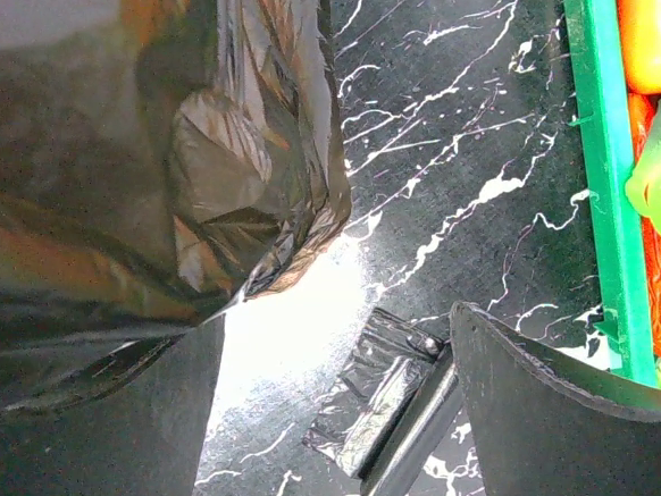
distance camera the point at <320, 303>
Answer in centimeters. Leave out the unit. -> 30.3
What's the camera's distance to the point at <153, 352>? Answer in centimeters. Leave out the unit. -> 10.1
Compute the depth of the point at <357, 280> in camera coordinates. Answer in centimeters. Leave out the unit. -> 29.8
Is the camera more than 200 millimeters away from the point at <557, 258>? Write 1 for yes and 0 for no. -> 1
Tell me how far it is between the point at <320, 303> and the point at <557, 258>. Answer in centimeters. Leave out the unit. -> 15.7
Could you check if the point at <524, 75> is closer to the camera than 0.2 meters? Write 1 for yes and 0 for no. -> 0
